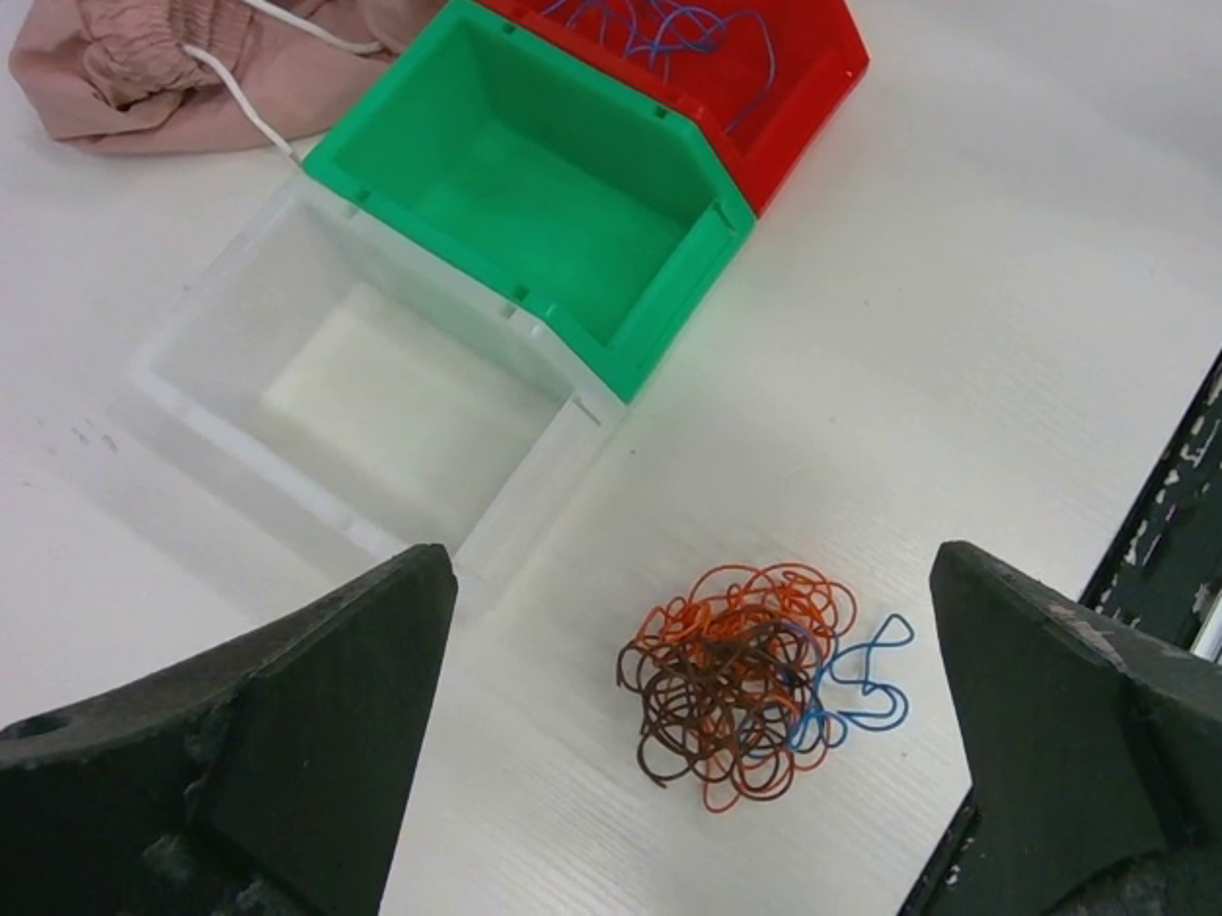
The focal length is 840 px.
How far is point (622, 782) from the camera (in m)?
0.387
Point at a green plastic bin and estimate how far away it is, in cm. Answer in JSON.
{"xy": [531, 170], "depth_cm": 47.1}
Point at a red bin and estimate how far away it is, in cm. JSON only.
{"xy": [759, 102], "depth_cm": 46.1}
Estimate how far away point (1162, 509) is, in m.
0.427
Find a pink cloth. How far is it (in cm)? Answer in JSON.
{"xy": [121, 96], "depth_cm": 43.5}
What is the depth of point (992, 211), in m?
0.473
